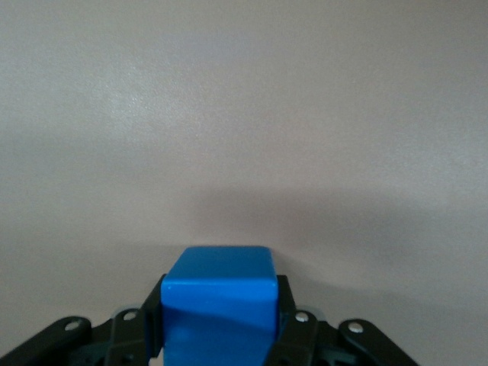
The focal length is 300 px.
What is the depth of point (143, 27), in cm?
16.4
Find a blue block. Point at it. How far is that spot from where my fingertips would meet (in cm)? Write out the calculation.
Where the fingertips would meet: at (226, 291), depth ≈ 16.4 cm
Blue block: at (219, 291), depth ≈ 12.4 cm
Forward = object depth - fingertip depth = 12.4 - 16.4 = -4.0 cm
Right of the fingertips ≈ 0.0 cm
Down from the fingertips ≈ -1.5 cm
Distance = sqrt(forward^2 + right^2 + down^2) = sqrt((-4.0)^2 + 0.0^2 + (-1.5)^2) = 4.3 cm
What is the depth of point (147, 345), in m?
0.101
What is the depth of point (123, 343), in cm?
9.3
